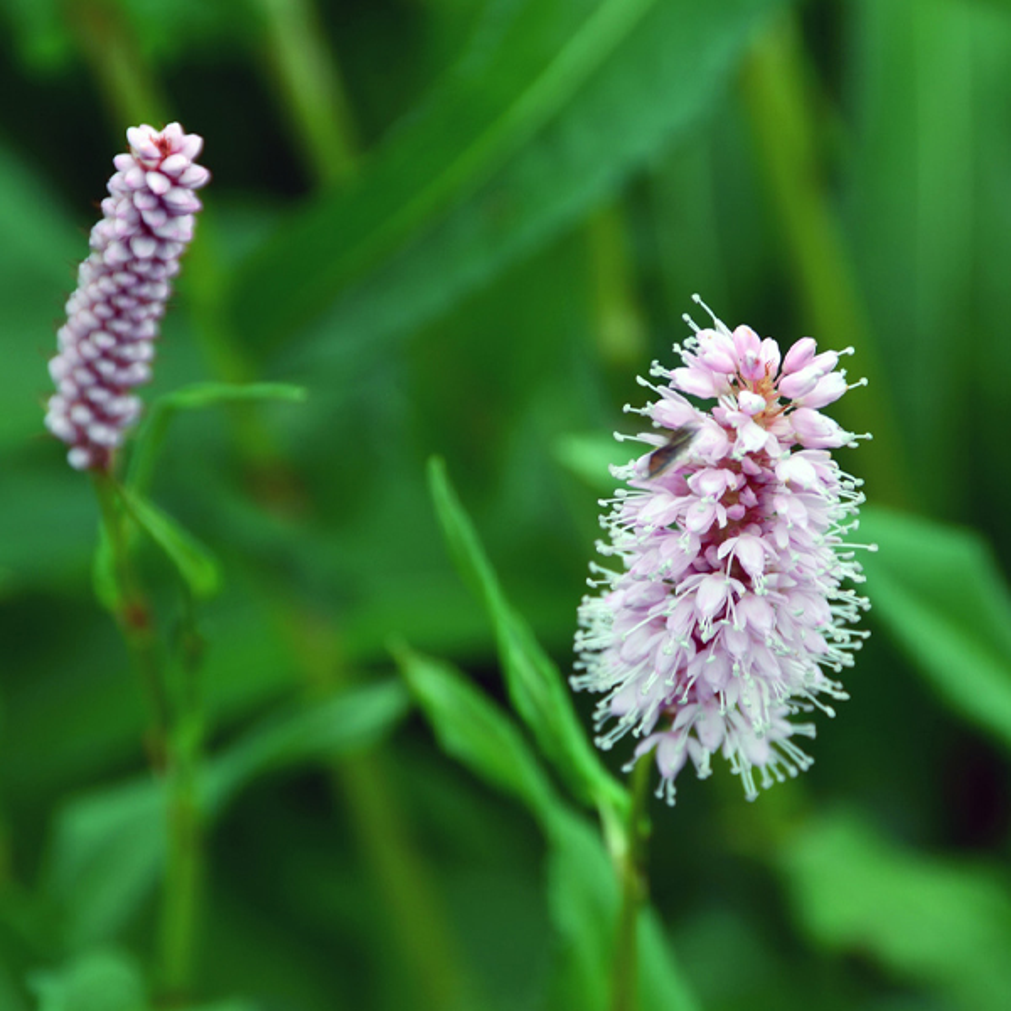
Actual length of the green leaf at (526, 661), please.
Approximately 0.045 metres.
